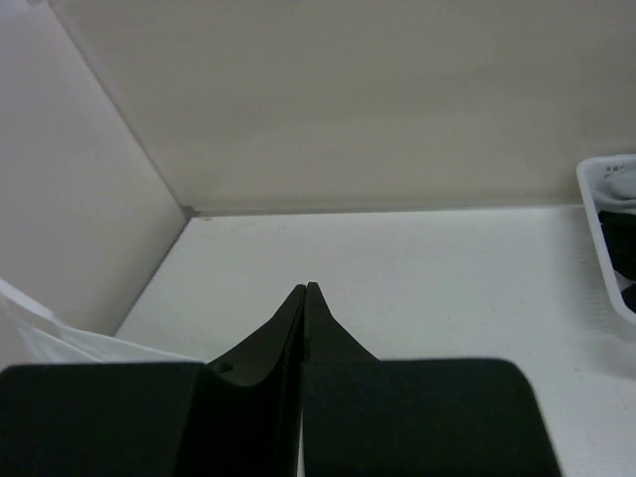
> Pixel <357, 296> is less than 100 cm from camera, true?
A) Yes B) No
A
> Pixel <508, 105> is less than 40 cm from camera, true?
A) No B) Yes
A
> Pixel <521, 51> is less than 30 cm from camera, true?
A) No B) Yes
A
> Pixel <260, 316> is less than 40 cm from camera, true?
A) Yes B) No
B
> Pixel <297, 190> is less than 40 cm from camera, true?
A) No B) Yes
A
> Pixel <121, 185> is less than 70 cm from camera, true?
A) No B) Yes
A
